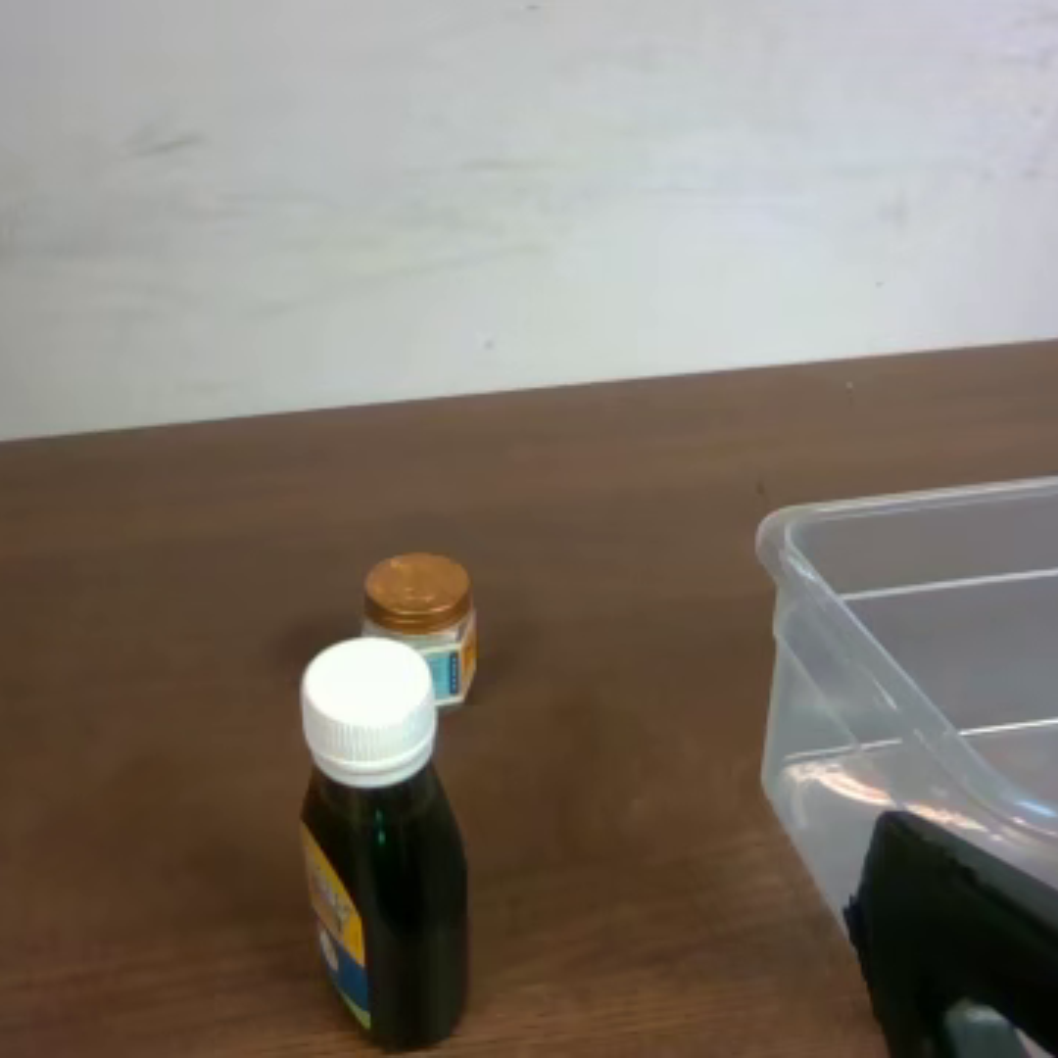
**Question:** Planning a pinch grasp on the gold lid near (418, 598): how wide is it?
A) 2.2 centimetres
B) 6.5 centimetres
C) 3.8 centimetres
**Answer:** C)

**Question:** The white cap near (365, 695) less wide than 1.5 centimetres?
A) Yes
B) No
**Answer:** B)

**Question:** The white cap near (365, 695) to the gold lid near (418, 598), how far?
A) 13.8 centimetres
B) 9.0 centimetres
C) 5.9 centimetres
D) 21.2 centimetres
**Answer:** A)

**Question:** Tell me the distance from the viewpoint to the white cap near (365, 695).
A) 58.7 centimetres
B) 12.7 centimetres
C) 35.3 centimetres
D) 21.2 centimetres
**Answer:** D)

